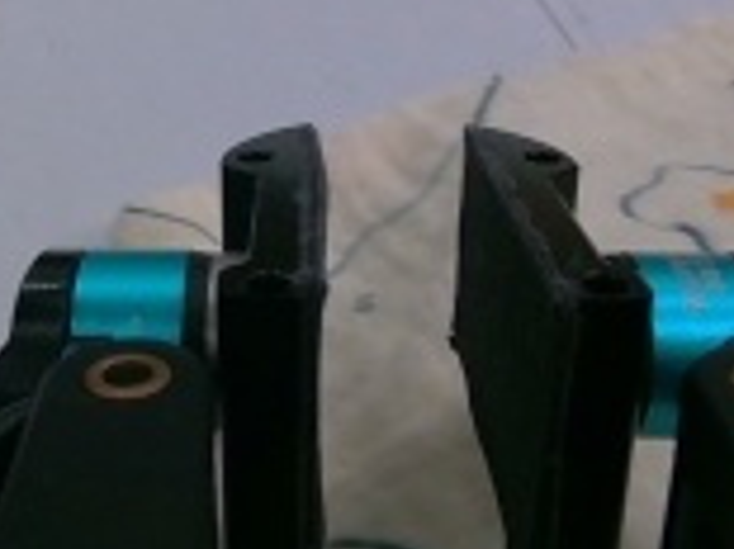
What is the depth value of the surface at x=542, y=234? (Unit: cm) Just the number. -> 8.7
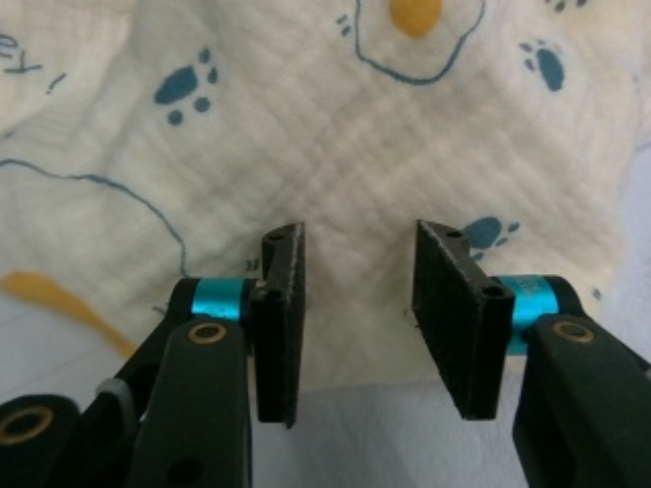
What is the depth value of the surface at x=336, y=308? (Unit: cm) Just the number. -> 10.1
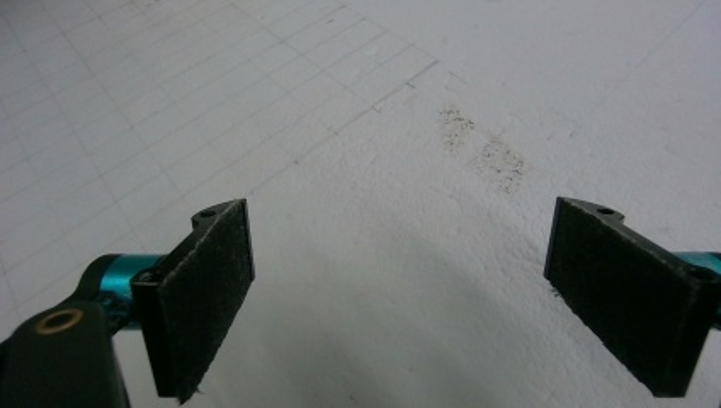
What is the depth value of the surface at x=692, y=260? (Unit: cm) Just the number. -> 6.7
